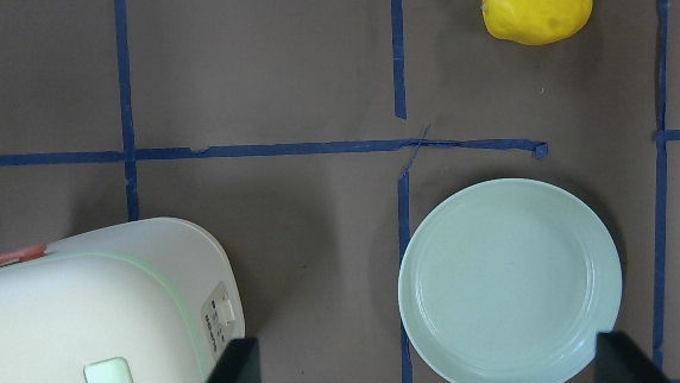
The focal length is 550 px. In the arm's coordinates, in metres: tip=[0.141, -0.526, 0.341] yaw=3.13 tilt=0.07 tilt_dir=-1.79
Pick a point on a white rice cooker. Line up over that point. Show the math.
White rice cooker: pixel (131, 303)
Going straight down, the gripper lands at: (393, 202)
Error right in the image ≈ -0.160 m
Error up in the image ≈ -0.035 m
Image right, in the arm's axes = (cos(yaw), sin(yaw)) = (cos(3.13), sin(3.13)) = (-1.000, 0.012)
Image up, in the arm's axes = (-sin(yaw), cos(yaw)) = (-0.012, -1.000)
Move = error right × image right + error up × image up = -0.160 × (-1.000, 0.012) + (-0.035) × (-0.012, -1.000) = (0.160, 0.033) m
New position = tip + move = (0.141, -0.526) + (0.160, 0.033) = (0.301, -0.493) m
Distance to move = √(0.160² + 0.033²) = 0.163 m
Lined up to begin with (within 0.02 m)? 0.163 ≥ 0.02, so no
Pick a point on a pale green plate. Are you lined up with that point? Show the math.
Pale green plate: pixel (510, 286)
Going straight down, the gripper lands at: (393, 202)
Error right in the image ≈ 0.105 m
Error up in the image ≈ -0.078 m
Image right, in the arm's axes = (cos(yaw), sin(yaw)) = (cos(3.13), sin(3.13)) = (-1.000, 0.012)
Image up, in the arm's axes = (-sin(yaw), cos(yaw)) = (-0.012, -1.000)
Move = error right × image right + error up × image up = 0.105 × (-1.000, 0.012) + (-0.078) × (-0.012, -1.000) = (-0.104, 0.079) m
New position = tip + move = (0.141, -0.526) + (-0.104, 0.079) = (0.037, -0.447) m
Distance to move = √((-0.104)² + 0.079²) = 0.131 m
Lined up (within 0.02 m)? 0.131 ≥ 0.02, so no
